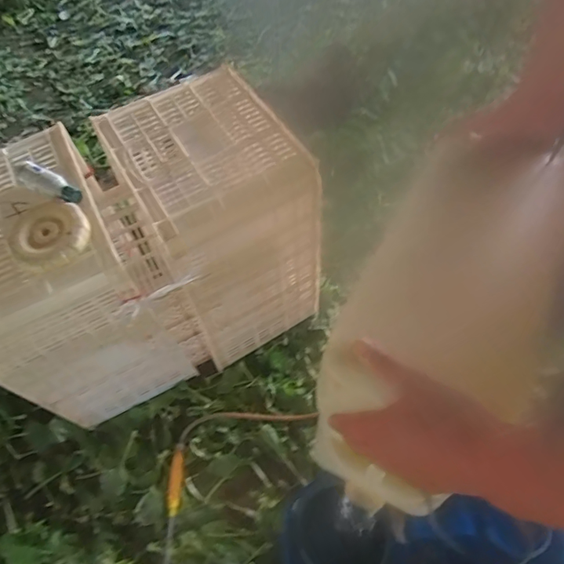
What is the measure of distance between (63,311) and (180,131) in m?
0.427

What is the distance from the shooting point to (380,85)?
192.6 cm

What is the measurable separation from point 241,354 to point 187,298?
36.9cm

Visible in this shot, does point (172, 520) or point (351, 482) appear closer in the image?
point (351, 482)

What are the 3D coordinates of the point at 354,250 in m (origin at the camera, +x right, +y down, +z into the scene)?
(0.229, -0.097, 1.496)

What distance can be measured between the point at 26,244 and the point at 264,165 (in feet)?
1.439

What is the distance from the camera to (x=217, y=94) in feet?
3.315

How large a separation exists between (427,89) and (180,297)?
152.9cm

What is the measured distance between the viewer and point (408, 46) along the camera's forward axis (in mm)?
1963

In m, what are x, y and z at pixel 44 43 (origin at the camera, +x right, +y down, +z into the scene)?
(-1.229, -1.229, 2.405)

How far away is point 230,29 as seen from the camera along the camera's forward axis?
2.450 m

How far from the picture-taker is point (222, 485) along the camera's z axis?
1108 mm

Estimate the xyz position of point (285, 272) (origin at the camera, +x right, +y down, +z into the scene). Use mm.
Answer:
(8, -21, 1092)

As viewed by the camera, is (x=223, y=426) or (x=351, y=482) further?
(x=223, y=426)

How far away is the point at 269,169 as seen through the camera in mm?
881

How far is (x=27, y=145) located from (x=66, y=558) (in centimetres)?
90.5

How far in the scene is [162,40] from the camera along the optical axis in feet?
7.911

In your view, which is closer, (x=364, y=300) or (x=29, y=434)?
(x=364, y=300)

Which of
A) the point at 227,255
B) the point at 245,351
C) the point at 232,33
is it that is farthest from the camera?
the point at 232,33

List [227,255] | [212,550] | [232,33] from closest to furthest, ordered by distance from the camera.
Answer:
[227,255], [212,550], [232,33]

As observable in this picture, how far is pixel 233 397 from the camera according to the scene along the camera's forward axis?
1.228 meters

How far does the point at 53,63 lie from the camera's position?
228.0 centimetres

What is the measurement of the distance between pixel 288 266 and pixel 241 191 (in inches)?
10.86
